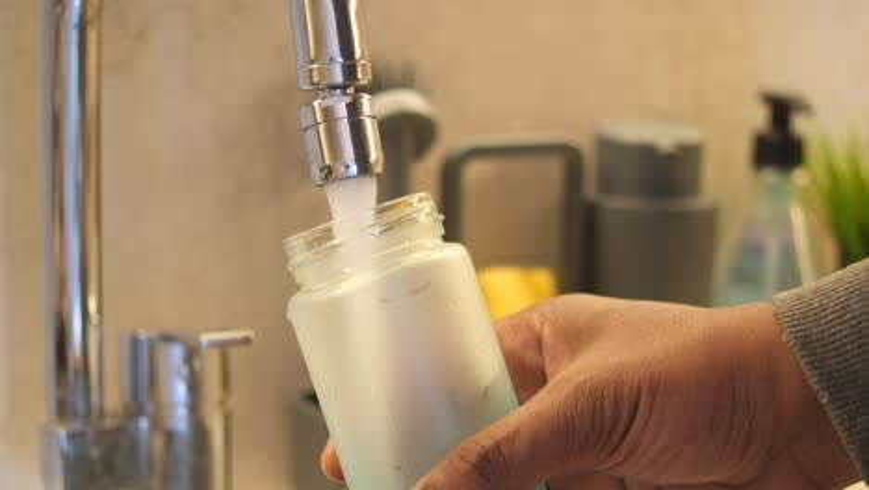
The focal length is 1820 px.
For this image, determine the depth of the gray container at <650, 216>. 1.22m
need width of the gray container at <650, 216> 0.09m
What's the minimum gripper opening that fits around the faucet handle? 0.05m
